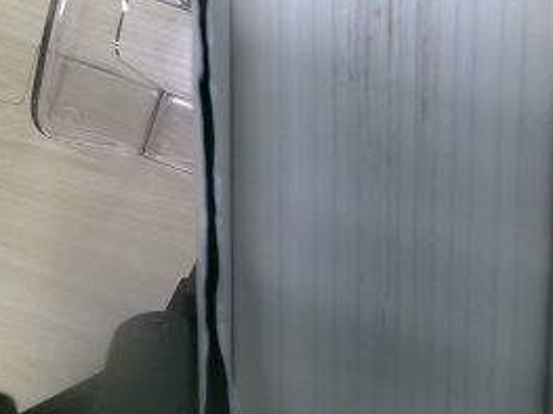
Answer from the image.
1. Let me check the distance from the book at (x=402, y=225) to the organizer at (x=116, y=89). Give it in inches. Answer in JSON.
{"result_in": 11.7}
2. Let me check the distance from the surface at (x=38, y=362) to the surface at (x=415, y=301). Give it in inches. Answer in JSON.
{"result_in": 13.9}
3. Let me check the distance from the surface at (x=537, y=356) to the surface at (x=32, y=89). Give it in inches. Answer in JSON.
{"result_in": 13.5}
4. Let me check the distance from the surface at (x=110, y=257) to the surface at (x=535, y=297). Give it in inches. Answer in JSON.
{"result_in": 12.1}
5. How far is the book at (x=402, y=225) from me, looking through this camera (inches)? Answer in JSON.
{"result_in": 2.4}
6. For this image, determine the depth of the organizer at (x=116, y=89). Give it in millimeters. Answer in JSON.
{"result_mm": 317}
